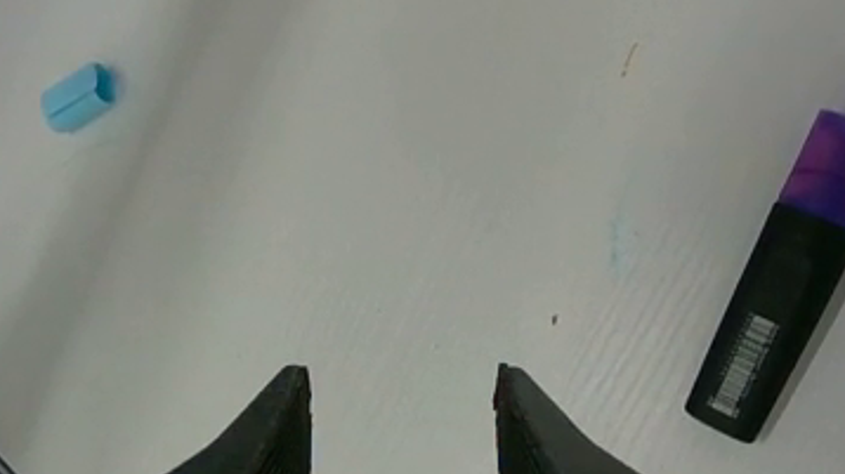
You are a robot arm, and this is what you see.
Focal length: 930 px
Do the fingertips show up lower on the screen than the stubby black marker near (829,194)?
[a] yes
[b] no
a
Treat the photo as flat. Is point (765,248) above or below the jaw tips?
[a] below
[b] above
b
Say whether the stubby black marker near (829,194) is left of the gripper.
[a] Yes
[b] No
b
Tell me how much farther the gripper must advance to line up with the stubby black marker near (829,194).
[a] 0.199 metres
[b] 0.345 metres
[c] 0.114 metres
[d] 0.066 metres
c
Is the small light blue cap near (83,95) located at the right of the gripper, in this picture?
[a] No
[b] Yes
a
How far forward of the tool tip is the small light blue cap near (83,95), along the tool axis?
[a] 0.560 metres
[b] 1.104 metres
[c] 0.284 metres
c
